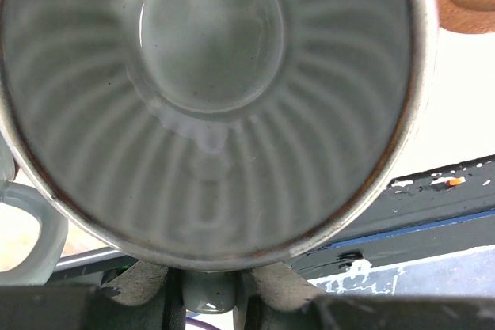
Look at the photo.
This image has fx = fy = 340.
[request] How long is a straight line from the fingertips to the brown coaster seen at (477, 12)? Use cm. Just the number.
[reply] 15.3
